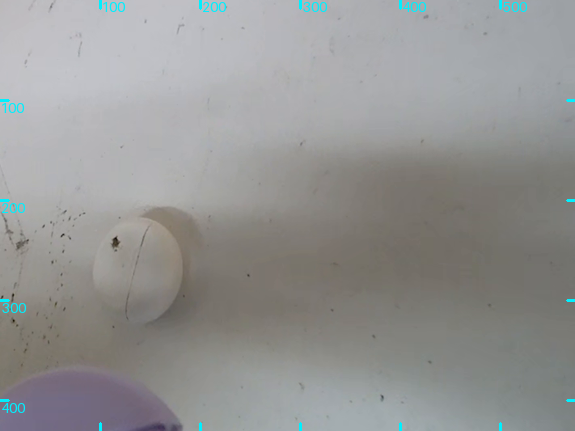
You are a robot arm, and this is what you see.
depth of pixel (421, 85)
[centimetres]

24.7 cm.

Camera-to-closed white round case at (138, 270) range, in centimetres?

25.3 cm.

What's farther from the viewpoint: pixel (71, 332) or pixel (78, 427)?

Pixel (71, 332).

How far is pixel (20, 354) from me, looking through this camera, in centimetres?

29.6 cm.

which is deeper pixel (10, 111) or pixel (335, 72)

Pixel (10, 111).

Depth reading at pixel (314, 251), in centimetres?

24.7 cm.

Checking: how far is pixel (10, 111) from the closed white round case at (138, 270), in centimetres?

18.6 cm.

